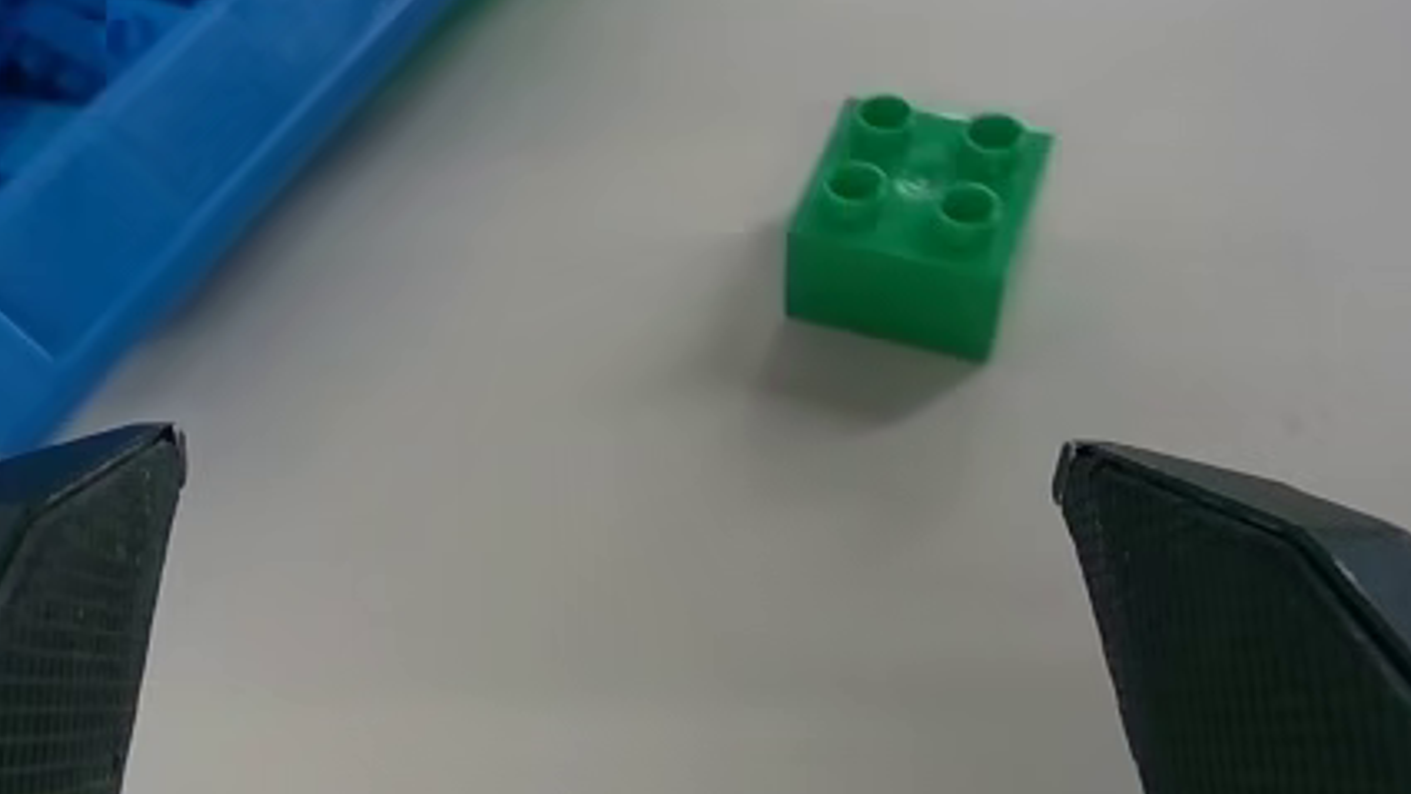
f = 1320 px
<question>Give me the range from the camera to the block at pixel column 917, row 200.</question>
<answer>193 mm.</answer>
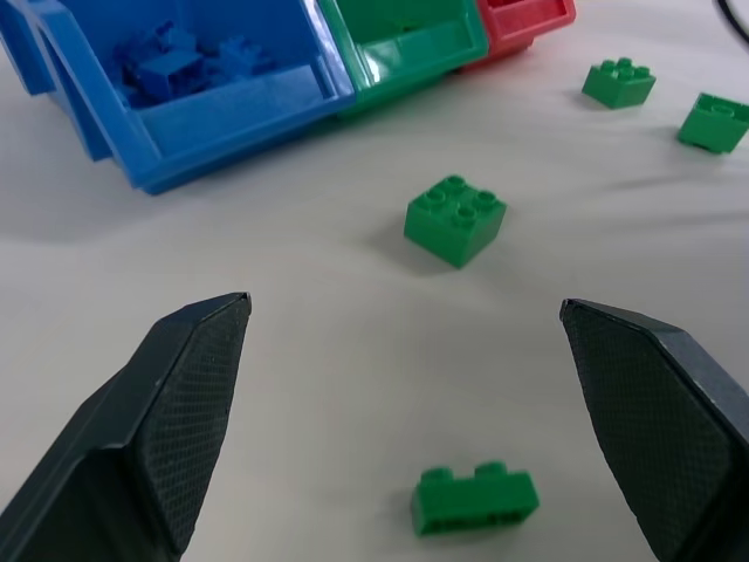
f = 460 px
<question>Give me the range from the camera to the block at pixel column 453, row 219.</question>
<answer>195 mm.</answer>
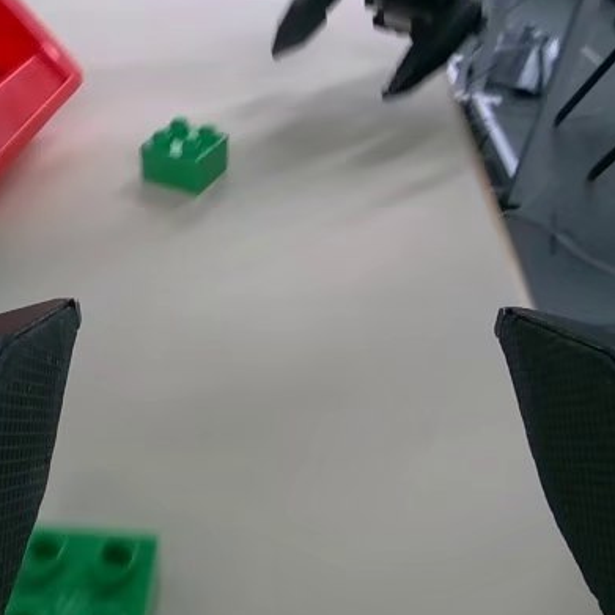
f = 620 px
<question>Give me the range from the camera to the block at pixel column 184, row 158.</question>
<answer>296 mm.</answer>
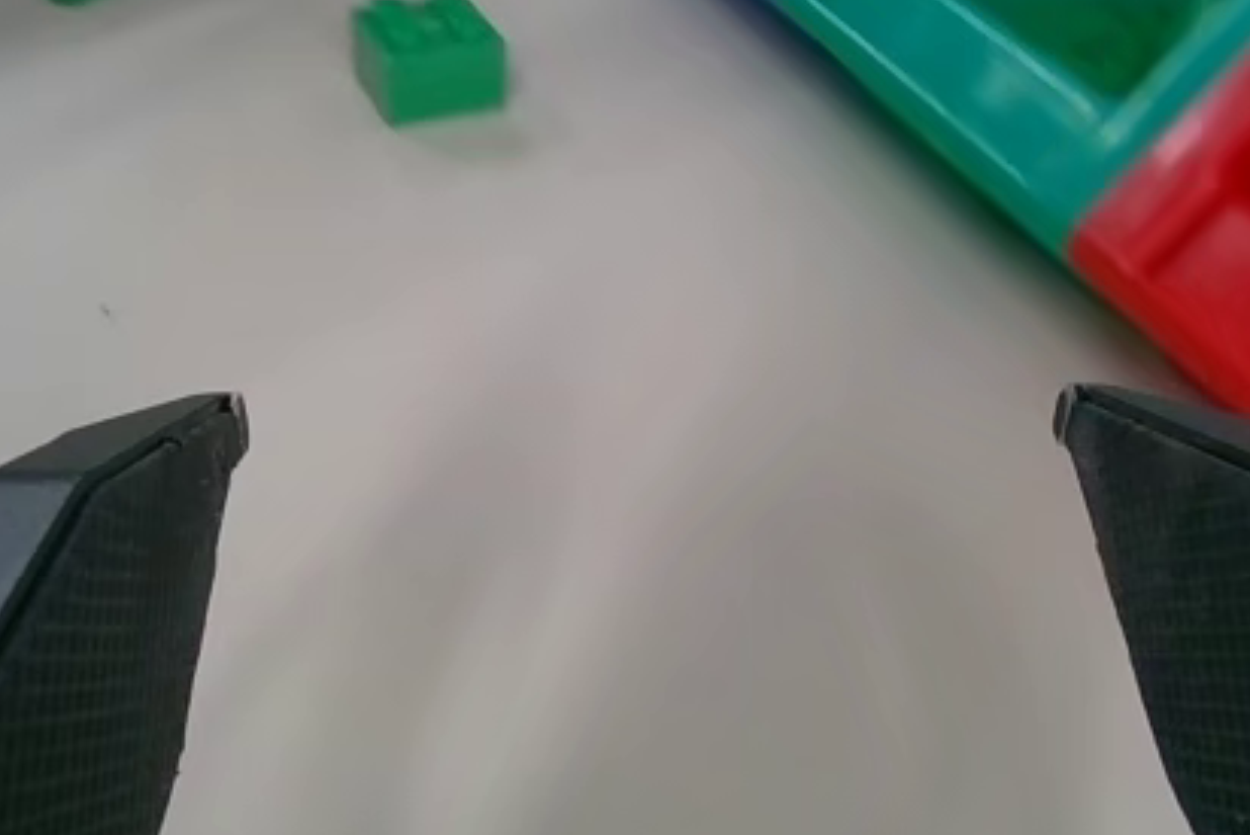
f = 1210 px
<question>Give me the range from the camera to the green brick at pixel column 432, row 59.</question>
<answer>292 mm.</answer>
